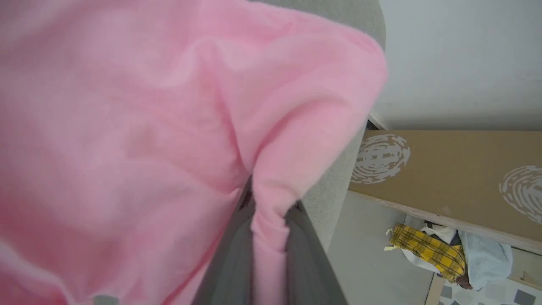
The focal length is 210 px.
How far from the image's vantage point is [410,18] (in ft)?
1.27

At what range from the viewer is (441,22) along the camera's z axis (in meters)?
0.37

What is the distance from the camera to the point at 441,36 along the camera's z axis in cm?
38.9

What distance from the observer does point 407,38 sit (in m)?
0.42

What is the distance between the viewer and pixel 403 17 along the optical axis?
0.39 m

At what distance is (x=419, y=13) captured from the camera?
0.37 metres
